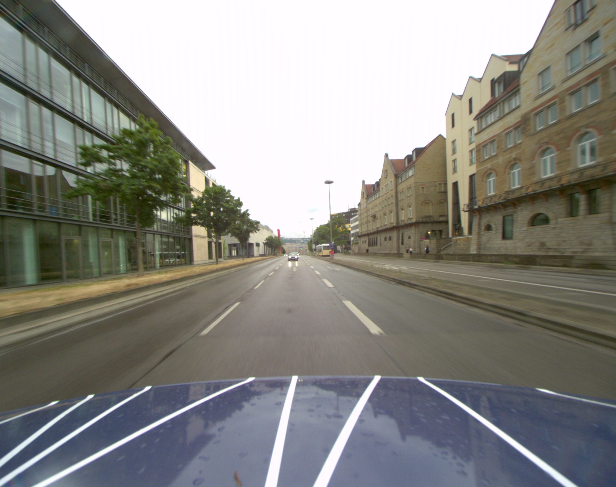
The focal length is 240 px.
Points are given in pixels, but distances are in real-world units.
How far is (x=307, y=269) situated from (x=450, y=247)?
2654 centimetres

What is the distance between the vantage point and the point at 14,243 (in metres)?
13.5

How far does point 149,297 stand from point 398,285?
10.1 meters

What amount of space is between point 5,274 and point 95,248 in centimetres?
480

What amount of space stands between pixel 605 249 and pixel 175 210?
126 ft

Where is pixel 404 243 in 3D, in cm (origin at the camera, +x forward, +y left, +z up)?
(4749, -1815, -20)

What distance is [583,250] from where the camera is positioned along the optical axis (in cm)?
1788

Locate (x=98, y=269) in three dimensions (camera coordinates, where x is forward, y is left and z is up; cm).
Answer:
(1786, 1611, -202)

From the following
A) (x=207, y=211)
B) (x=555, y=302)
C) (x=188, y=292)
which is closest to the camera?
(x=555, y=302)

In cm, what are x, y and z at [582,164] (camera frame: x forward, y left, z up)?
(1881, -1951, 555)

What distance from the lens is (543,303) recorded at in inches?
292

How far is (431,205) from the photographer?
43718mm

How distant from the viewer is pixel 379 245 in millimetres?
62183

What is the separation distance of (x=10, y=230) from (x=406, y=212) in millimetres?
49354

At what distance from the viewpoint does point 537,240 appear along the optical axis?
21.3m

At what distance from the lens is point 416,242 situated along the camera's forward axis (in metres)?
43.0

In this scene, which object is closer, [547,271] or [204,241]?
[547,271]

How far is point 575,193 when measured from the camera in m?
18.7

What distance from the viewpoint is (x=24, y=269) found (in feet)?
43.4

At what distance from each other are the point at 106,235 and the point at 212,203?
10930 millimetres

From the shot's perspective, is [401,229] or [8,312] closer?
[8,312]

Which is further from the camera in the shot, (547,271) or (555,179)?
(555,179)

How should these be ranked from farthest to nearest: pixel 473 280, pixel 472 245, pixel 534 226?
pixel 472 245 → pixel 534 226 → pixel 473 280
